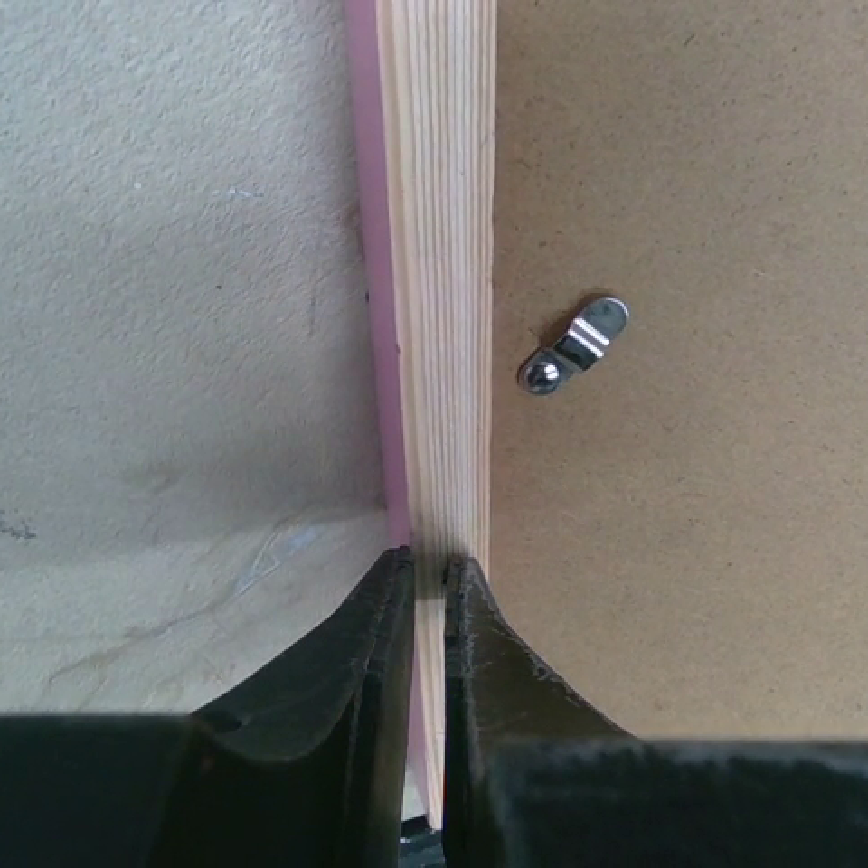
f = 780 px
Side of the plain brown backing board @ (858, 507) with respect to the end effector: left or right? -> Right
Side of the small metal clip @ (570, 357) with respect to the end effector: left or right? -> Right
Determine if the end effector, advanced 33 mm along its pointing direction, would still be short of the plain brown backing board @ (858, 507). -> Nope
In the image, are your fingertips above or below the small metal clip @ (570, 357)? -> Below
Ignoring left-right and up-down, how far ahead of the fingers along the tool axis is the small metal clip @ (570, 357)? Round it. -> 0.02 m
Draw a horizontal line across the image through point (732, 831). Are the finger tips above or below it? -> Above
